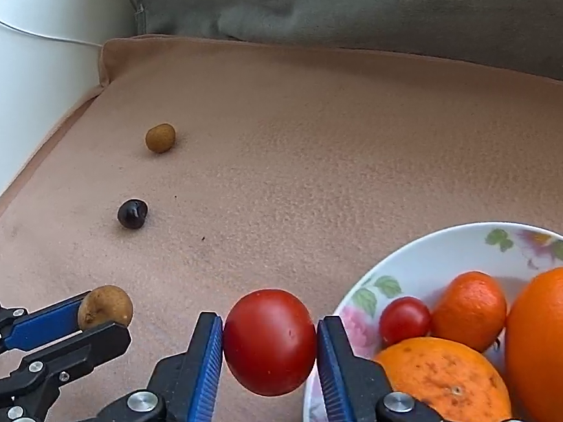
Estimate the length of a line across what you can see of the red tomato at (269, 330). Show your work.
True size: about 3.4 cm
Endpoints: (269, 288), (269, 397)
Size in pixels = 397 - 288 = 109 px
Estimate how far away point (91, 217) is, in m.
0.326
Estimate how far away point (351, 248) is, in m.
0.238
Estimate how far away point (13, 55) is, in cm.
35.0
